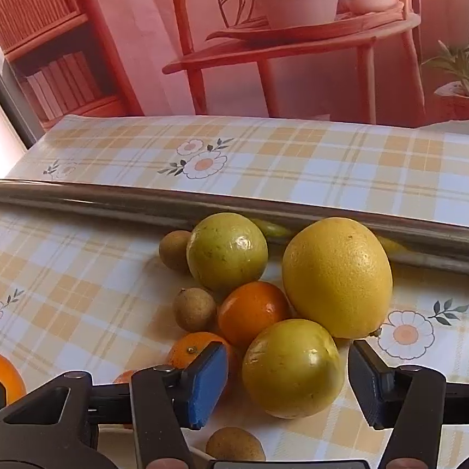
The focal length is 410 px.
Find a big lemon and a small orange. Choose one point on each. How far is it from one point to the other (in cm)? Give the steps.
Big lemon: pixel (335, 263), depth ≈ 18.7 cm
Small orange: pixel (253, 307), depth ≈ 20.5 cm
Offset in the image plane ≈ 4.5 cm
Depth offset = 20.5 - 18.7 = 1.8 cm
Total distance = sqrt(offset in the image plane^2 + depth offset^2) = sqrt(4.5^2 + 1.8^2) = 4.8 cm
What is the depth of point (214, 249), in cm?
22.4
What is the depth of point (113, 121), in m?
0.467
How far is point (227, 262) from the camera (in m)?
0.222
